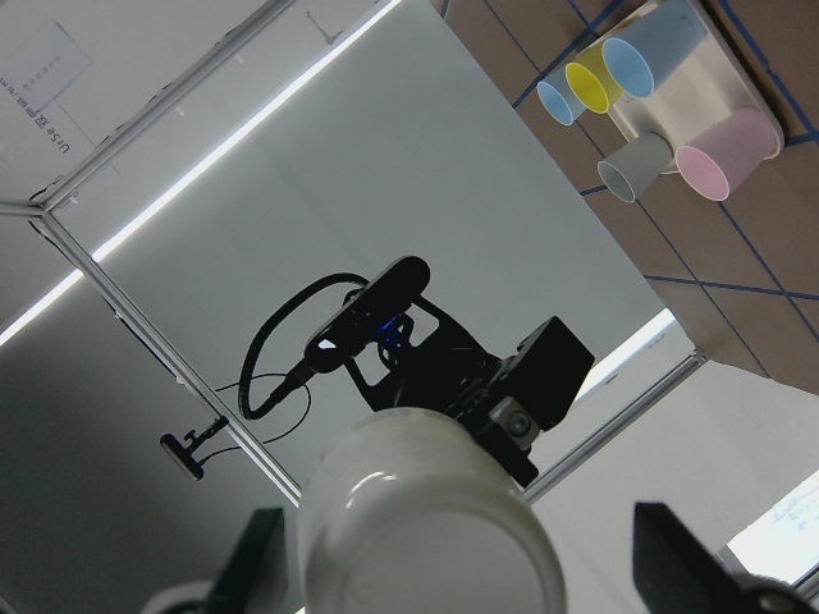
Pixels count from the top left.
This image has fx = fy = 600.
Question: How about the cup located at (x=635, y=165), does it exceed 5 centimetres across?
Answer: Yes

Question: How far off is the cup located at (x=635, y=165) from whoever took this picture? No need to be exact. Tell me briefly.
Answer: The range from the camera to the cup located at (x=635, y=165) is 0.84 metres.

